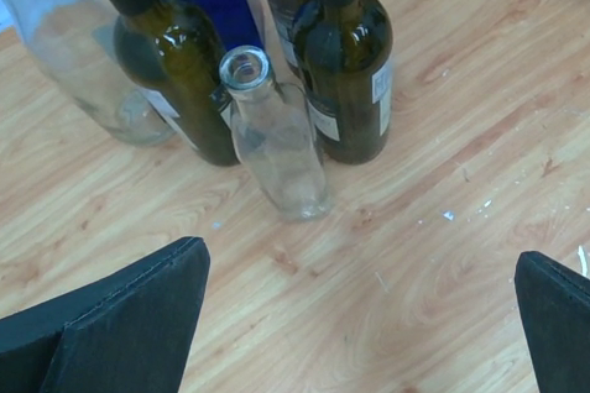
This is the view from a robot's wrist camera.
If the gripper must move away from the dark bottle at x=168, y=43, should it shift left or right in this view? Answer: Right
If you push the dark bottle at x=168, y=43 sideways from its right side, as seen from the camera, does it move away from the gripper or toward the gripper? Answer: Away from the gripper
